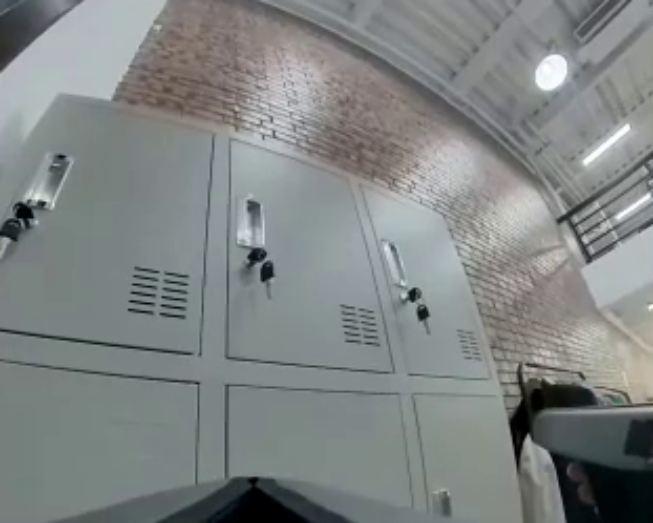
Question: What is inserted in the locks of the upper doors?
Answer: Keys

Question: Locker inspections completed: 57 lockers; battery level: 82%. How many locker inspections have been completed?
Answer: A total of 57 locker inspections have been completed.

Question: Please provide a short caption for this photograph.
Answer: A row of metal lockers stands before a brick wall beneath a high ceiling with lights.

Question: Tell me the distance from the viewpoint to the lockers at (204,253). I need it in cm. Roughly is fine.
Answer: ~39 centimetres.

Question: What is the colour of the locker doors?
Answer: Light grey

